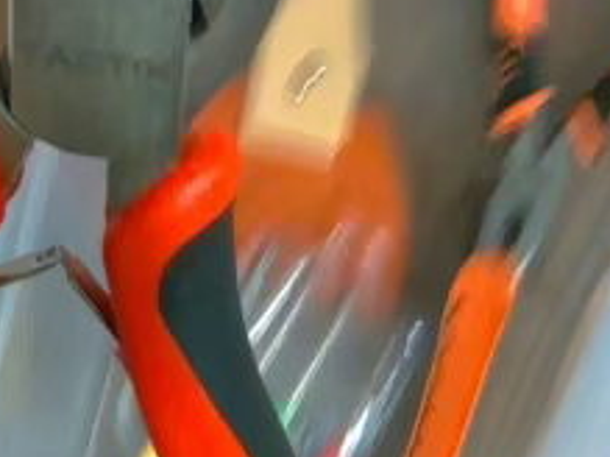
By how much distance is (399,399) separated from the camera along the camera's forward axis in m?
0.331

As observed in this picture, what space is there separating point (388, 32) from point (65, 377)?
0.184 metres

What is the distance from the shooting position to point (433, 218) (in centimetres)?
32.3

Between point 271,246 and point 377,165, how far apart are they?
4.8cm

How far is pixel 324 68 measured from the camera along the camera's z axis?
31.4 centimetres

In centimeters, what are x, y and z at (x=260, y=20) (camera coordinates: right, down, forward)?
(-1.6, -7.2, 32.1)

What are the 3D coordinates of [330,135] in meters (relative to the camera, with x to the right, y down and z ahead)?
(0.008, -0.032, 0.316)

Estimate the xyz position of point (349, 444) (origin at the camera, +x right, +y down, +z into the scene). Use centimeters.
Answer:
(1.7, 8.1, 33.7)

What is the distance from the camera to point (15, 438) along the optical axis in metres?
0.371

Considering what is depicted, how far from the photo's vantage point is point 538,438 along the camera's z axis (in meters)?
0.322

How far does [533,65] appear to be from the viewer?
31.1 cm

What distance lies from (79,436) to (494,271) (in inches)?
7.14

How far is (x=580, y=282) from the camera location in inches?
12.37

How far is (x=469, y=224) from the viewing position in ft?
1.051

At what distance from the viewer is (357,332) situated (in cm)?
33.3

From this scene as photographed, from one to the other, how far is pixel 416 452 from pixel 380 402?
3.0 centimetres
